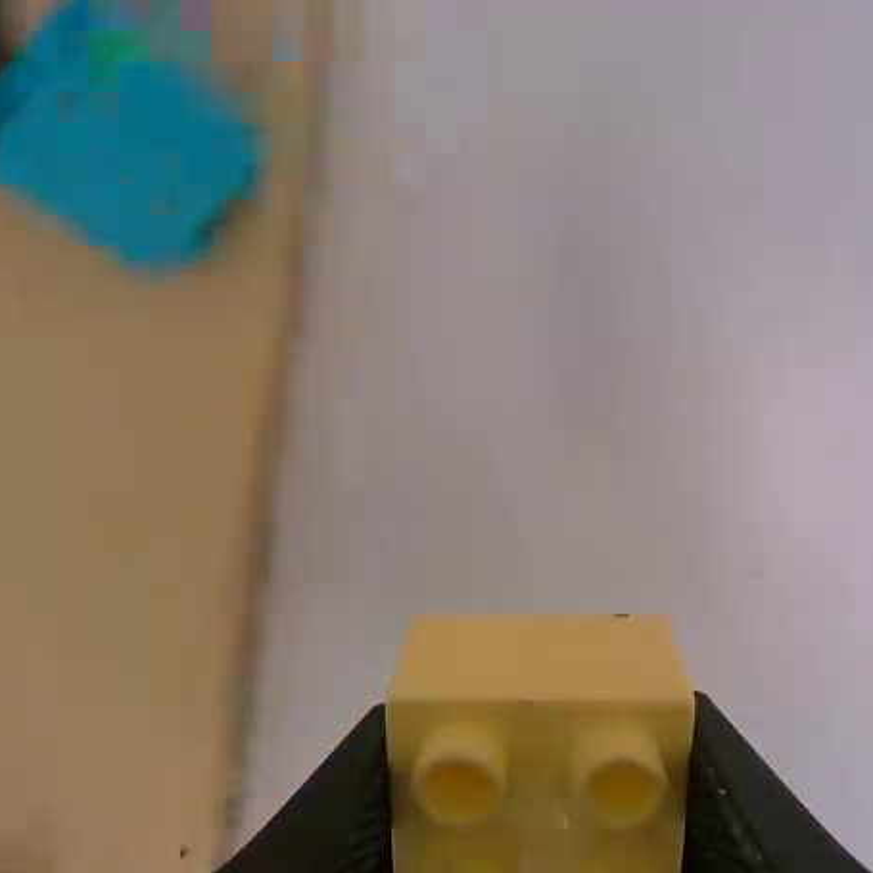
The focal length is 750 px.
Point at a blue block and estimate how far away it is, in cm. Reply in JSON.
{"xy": [123, 154], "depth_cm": 11.9}
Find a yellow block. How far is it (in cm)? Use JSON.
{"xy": [538, 664], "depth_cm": 8.5}
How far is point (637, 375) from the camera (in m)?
0.14
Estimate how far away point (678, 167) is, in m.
0.14
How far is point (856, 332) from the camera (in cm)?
13.8
